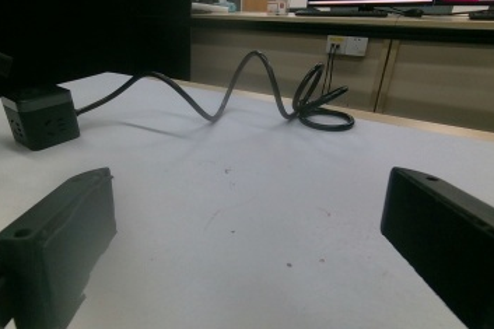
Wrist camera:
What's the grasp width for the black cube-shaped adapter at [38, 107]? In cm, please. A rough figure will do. 8 centimeters
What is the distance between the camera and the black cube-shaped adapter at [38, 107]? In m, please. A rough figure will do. 0.32 meters
